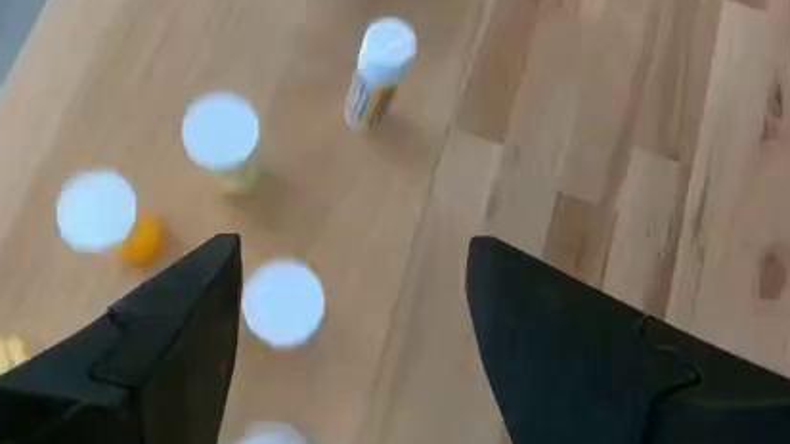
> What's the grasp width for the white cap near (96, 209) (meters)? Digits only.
0.026
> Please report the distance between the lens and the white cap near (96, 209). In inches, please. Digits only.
8.0
